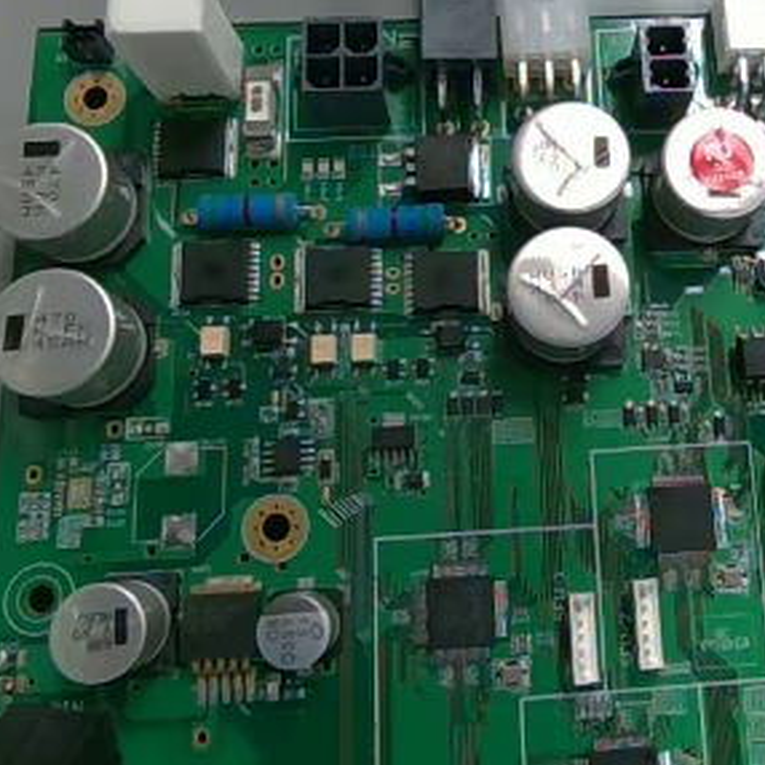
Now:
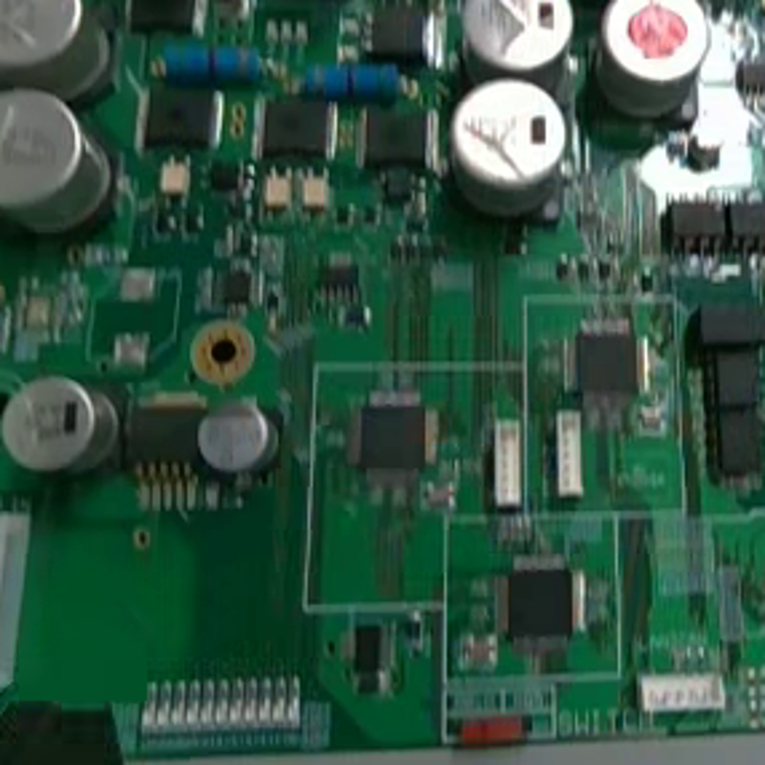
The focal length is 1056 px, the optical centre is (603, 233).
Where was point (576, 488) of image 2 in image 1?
[657, 659]
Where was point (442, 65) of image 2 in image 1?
[490, 197]
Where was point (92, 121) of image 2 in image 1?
[124, 281]
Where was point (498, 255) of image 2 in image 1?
[560, 404]
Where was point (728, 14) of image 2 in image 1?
out of view
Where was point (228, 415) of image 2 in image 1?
[287, 609]
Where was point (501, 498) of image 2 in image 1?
[578, 675]
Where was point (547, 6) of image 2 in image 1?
[601, 141]
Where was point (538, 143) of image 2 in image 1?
[602, 295]
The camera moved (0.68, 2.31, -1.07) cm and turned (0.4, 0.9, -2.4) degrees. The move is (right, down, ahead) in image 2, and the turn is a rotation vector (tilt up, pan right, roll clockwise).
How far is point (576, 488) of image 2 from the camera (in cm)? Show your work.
Same point in image 1: (657, 659)
Lens distortion: small
With the camera's turn undone = (657, 659) rotated by (-0.4, -0.9, 2.4) degrees = (622, 669)
Parallax in y = 669 - 488 = 181 px
Pixels from centre = 669 - 233 = 436 px
Depth = (focal length * move down - pixels from centre * move ahead) / parallax = (1056 * 2.31 - 436 * (-1.07)) / 181 = (2439.36 - (-466.52)) / 181 = 2905.88 / 181 = 16.1 cm
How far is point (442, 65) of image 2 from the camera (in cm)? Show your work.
Same point in image 1: (490, 197)
Lens distortion: small
With the camera's turn undone = (490, 197) rotated by (-0.4, -0.9, 2.4) degrees = (475, 199)
Parallax in y = 199 - 65 = 134 px
Pixels from centre = 199 - 233 = -34 px
Depth = (focal length * move down - pixels from centre * move ahead) / parallax = (1056 * 2.31 - (-34) * (-1.07)) / 134 = (2439.36 - 36.38) / 134 = 2402.98 / 134 = 17.9 cm
